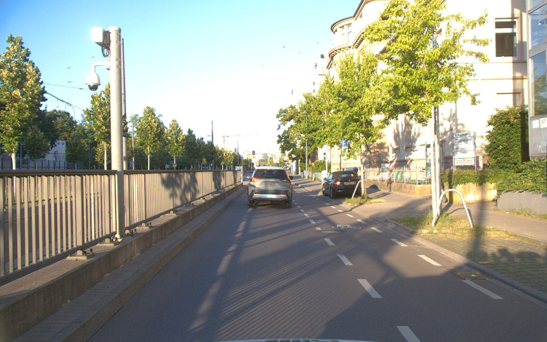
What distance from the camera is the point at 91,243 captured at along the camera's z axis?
571 cm

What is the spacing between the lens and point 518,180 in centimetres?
1329

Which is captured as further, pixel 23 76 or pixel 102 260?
pixel 23 76

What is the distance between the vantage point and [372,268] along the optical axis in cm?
726

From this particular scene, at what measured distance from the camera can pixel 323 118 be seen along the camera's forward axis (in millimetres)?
30607

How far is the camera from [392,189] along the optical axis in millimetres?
27149

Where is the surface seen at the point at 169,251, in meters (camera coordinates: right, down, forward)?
(-1.81, 1.33, 7.71)

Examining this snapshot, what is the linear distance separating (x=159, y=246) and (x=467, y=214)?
9.34m

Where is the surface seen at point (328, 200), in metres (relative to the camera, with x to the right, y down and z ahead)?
(2.66, 1.62, 24.40)

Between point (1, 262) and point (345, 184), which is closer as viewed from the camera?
point (1, 262)

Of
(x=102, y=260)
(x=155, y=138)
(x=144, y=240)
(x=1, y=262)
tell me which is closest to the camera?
(x=1, y=262)

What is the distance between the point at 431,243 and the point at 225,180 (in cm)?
1589

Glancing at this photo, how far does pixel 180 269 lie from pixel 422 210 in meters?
10.5

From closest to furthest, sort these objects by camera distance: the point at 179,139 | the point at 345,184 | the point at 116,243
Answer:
1. the point at 116,243
2. the point at 345,184
3. the point at 179,139

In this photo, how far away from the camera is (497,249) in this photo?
853 centimetres

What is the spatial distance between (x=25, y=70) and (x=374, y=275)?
50.0 ft

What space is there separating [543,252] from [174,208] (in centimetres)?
757

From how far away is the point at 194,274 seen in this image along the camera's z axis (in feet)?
21.9

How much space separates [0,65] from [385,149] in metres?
32.5

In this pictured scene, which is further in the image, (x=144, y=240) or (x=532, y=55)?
(x=532, y=55)

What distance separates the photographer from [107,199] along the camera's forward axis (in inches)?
252

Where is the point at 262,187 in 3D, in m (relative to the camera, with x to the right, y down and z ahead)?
(-0.60, 0.73, 17.85)

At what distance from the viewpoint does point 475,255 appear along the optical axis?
26.7 ft
